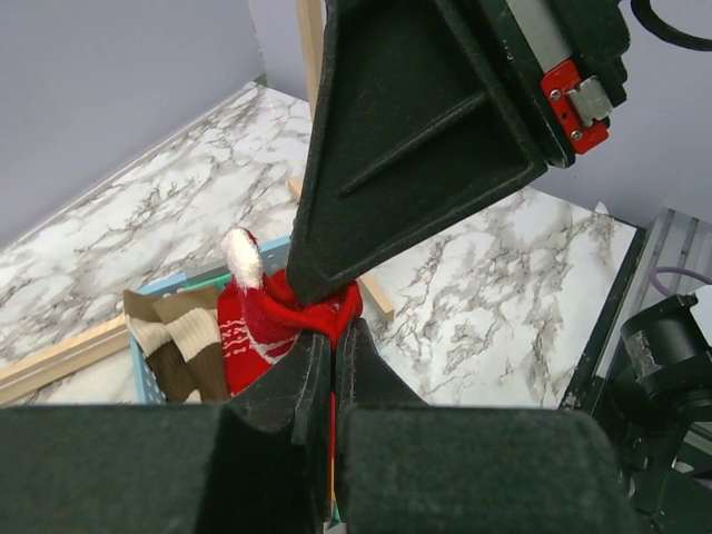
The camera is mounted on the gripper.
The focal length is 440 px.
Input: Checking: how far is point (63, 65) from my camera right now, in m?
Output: 0.577 m
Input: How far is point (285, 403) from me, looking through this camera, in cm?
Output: 7.6 cm
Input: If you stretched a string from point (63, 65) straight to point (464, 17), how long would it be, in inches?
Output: 26.5 in
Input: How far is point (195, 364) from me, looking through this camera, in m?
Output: 0.430 m
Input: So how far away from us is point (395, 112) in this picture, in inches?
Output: 4.7 in
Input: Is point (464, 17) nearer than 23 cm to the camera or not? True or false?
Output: true
